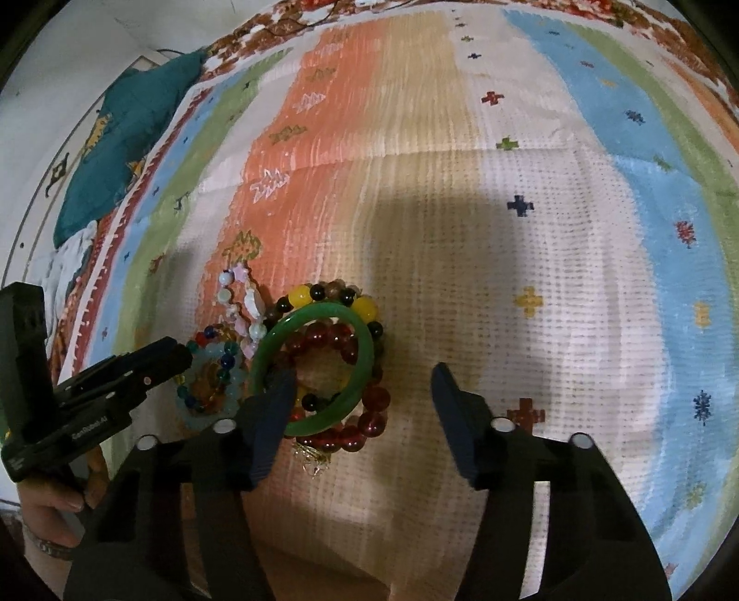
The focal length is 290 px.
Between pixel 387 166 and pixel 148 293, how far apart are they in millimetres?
265

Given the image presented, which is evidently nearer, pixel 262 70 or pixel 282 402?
pixel 282 402

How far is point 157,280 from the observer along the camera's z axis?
0.236 metres

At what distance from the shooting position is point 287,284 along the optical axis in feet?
0.578

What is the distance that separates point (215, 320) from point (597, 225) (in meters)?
0.263

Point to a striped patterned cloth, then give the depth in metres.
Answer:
(531, 194), 0.142 metres

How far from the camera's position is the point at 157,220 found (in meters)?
0.283

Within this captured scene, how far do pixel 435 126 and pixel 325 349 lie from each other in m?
0.179

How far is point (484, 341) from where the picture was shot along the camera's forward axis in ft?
0.426

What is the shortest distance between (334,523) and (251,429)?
0.097 metres

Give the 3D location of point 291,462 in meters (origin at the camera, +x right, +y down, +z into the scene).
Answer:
(-0.044, 0.091, 0.140)

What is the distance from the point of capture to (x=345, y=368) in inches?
5.87

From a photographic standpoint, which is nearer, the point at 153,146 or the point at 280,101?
the point at 280,101

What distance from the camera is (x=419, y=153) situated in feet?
0.586

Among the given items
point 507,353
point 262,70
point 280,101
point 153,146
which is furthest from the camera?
point 153,146

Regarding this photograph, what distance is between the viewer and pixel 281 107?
0.268 metres

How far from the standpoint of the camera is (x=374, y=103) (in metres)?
0.216

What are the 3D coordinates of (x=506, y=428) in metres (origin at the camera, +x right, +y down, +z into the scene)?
(0.042, 0.038, 0.072)
